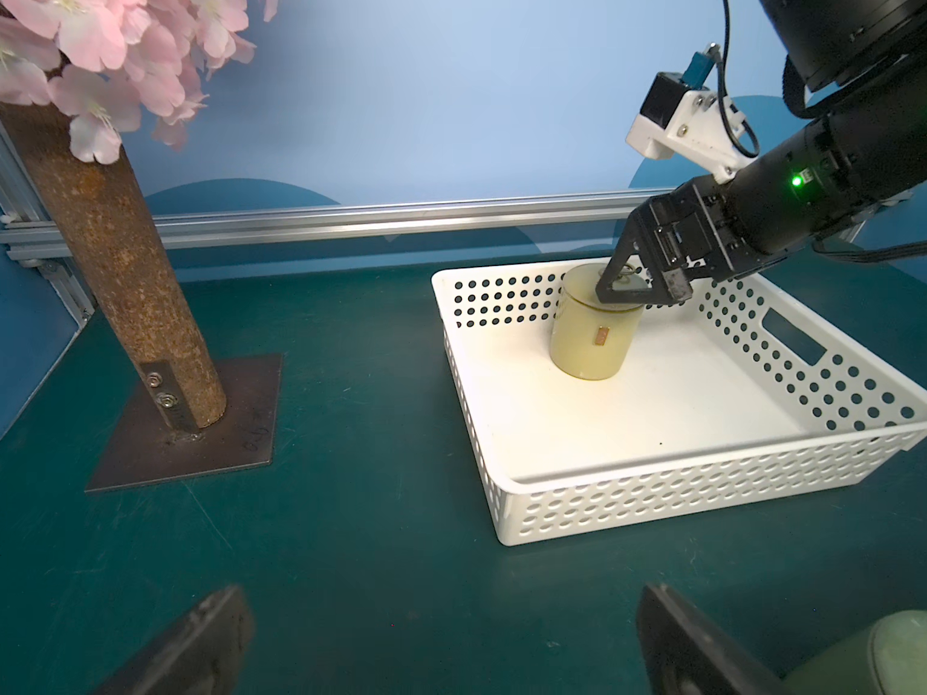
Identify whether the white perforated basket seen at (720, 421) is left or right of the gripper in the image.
right

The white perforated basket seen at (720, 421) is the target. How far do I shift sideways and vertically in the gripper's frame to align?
right 9.9 inches; down 4.8 inches

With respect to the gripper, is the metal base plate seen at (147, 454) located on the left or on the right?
left

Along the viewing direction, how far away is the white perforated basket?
14.6 inches

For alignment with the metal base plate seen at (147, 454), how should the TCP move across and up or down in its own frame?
left 9.6 inches; down 4.9 inches

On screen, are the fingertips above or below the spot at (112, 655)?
above

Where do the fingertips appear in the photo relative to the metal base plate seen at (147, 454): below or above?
below

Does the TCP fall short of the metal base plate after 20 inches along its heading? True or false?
false

